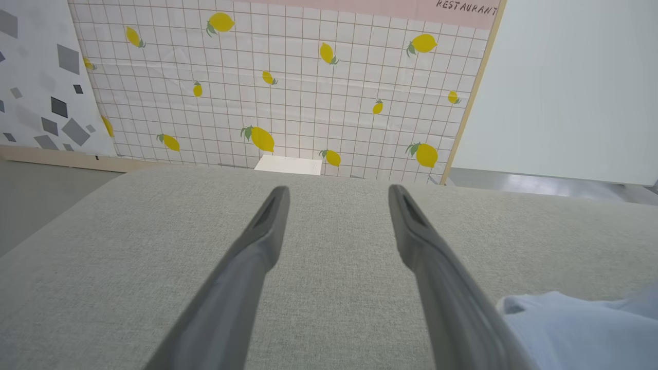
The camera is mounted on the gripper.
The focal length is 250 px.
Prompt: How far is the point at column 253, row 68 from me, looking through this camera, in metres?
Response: 0.773 metres.

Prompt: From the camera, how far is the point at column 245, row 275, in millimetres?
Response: 71 millimetres.

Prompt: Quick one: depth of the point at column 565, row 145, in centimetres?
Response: 102.0 centimetres.

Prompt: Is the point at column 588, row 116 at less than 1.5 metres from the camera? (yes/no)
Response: Yes.

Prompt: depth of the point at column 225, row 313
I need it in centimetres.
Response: 6.1 centimetres.

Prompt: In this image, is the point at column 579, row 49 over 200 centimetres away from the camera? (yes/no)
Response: No.

